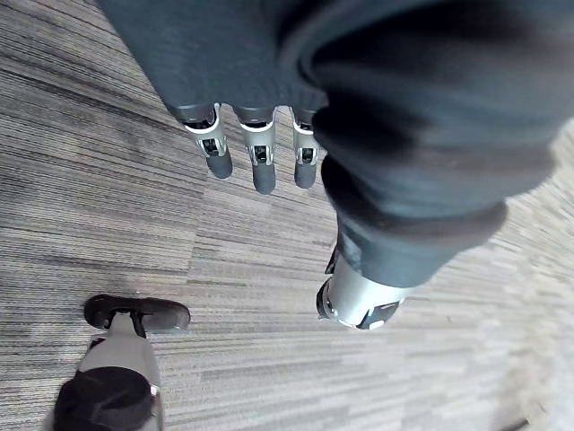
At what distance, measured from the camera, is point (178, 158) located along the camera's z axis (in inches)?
20.72

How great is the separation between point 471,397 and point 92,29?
190.0cm

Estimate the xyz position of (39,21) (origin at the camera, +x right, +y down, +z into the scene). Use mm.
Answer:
(-390, -311, 401)

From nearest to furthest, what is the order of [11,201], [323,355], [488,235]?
[488,235] < [11,201] < [323,355]

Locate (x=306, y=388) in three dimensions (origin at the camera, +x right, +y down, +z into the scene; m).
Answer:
(0.031, 0.457, 0.770)

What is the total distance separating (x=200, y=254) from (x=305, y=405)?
0.542 metres

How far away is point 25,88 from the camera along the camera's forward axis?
0.409 meters

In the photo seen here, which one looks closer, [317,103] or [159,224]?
[317,103]

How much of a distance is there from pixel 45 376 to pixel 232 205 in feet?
1.451

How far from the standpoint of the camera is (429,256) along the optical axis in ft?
0.251

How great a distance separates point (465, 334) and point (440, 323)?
0.241m

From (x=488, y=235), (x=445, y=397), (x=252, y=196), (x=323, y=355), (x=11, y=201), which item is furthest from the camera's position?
(x=445, y=397)

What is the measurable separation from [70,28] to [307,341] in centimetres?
80.9

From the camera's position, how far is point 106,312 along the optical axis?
0.493 meters

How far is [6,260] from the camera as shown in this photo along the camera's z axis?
42.6 centimetres

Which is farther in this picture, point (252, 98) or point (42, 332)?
point (42, 332)

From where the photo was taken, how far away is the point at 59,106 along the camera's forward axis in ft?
1.420

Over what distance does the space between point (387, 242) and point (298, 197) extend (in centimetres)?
60.4

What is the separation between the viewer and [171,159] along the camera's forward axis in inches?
20.51

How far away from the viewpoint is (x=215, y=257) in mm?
592

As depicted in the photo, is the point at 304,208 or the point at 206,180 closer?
the point at 206,180

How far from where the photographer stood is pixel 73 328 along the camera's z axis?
0.480 m

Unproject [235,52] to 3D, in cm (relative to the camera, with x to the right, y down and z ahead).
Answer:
(-1.4, -4.1, 6.4)
